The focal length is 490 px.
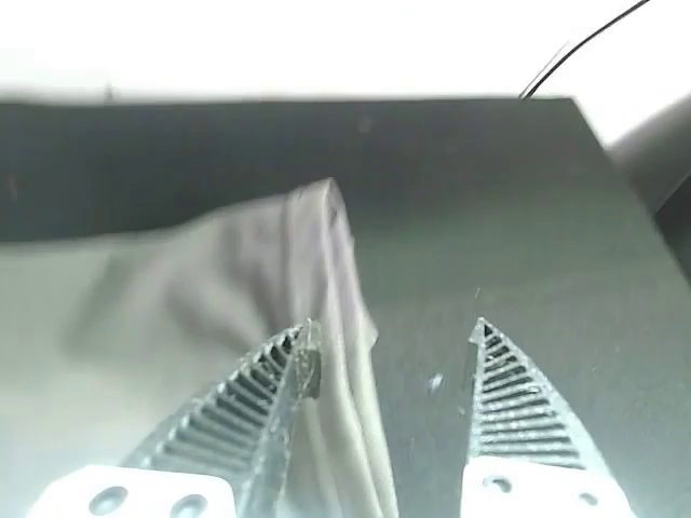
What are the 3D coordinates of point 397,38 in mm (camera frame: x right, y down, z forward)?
(30, -153, 339)

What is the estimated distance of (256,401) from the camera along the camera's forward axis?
0.078 metres

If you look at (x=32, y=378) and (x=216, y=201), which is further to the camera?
(x=216, y=201)

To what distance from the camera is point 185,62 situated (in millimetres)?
309

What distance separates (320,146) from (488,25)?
0.158m

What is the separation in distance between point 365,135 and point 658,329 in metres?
0.233

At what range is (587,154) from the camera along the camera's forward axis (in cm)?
38.2

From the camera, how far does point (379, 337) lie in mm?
267

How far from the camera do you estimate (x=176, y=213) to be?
26.8 centimetres

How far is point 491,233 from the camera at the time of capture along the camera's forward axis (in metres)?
0.321

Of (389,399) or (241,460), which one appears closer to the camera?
(241,460)

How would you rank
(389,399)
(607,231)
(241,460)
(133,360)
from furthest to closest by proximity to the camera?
(607,231) → (389,399) → (133,360) → (241,460)

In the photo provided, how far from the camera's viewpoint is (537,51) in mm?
389

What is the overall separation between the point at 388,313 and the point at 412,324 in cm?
1.6

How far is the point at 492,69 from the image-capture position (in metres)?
0.388

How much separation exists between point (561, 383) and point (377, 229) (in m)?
0.141

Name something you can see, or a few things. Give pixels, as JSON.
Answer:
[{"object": "grey shirt", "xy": [194, 314]}]

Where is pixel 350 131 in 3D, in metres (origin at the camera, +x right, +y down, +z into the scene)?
(-0.003, -0.086, 0.328)
